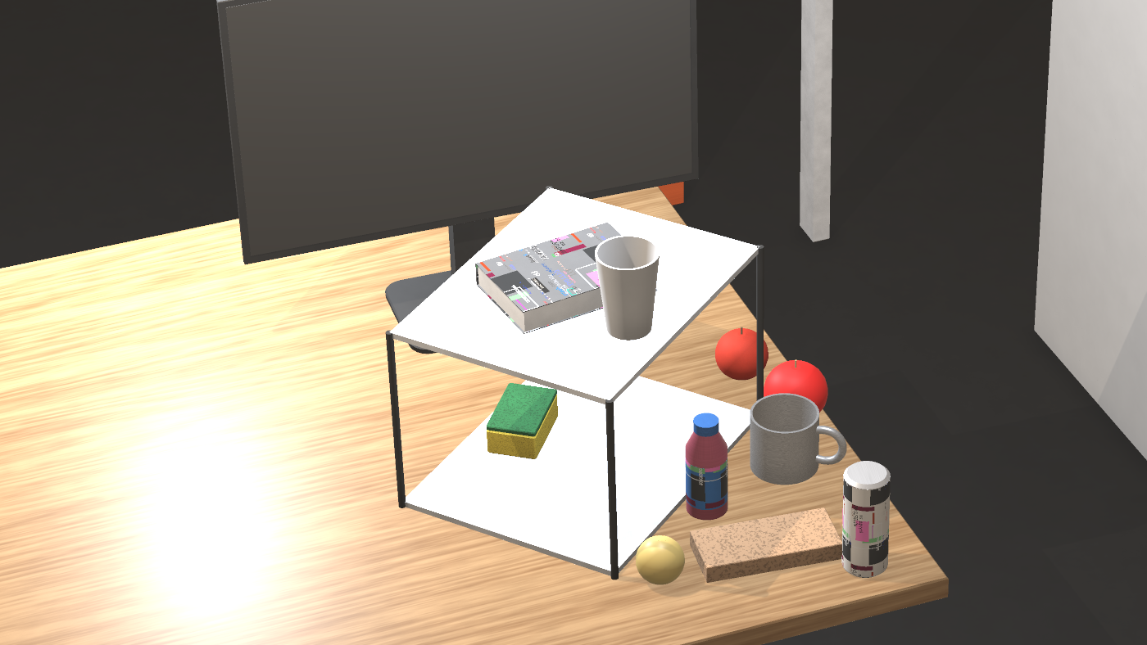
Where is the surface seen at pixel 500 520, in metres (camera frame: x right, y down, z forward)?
(-0.086, 0.235, 3.904)

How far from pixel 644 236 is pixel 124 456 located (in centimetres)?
69.4

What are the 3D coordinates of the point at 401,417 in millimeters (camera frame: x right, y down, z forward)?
(-214, 117, 4101)

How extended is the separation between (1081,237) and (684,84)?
55.59 inches

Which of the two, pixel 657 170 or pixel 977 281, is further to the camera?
pixel 977 281

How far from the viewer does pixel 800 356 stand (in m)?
5.658

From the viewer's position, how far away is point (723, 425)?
4.052 metres

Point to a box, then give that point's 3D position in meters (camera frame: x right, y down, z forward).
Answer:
[766, 544], at (0.223, 0.257, 3.826)

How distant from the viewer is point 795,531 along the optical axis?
3845 mm

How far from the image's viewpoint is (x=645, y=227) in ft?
13.060

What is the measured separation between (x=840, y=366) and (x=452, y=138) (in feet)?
5.351

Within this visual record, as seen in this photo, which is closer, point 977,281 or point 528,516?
point 528,516

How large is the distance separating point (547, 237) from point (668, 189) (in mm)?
2099

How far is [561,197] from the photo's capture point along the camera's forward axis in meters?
4.043

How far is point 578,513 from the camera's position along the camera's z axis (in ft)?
12.833

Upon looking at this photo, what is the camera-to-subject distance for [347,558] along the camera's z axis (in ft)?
12.682

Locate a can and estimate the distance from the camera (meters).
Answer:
(865, 519), 3.753 meters

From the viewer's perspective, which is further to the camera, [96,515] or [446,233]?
[446,233]

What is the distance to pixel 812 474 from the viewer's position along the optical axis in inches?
156.26
